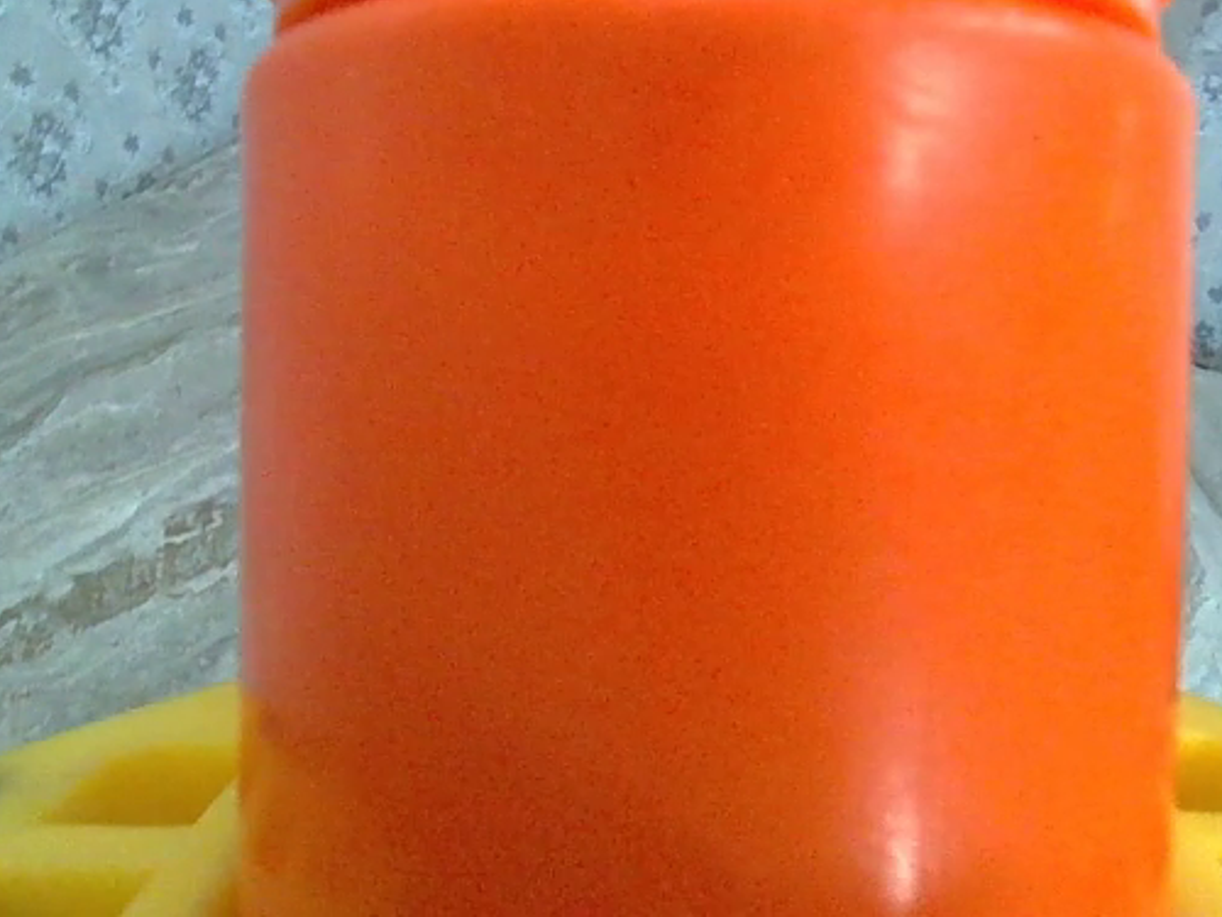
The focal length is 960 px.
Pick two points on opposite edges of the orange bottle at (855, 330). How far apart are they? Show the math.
Physical size ≈ 5.3 cm
Endpoints: (248, 330), (1184, 330)
Size in the image = 1184 − 248 = 936 px
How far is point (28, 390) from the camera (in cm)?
44.5
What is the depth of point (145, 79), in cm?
59.1
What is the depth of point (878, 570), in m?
0.045
